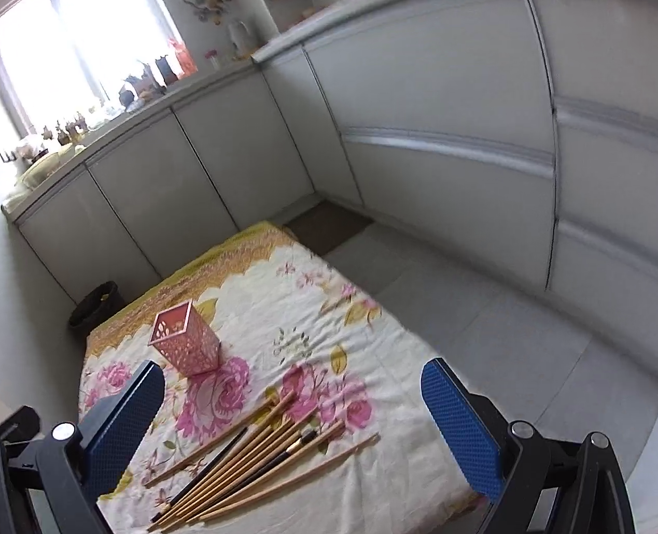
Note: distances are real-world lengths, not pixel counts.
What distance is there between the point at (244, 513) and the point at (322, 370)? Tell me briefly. Around 21.4 cm, point to point.
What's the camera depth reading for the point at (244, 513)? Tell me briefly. The depth is 27.3 cm.
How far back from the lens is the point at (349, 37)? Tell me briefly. It's about 65.2 cm away.
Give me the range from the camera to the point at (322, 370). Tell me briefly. Looks like 41.3 cm.
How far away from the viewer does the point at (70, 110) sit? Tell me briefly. Somewhere near 117.4 cm.
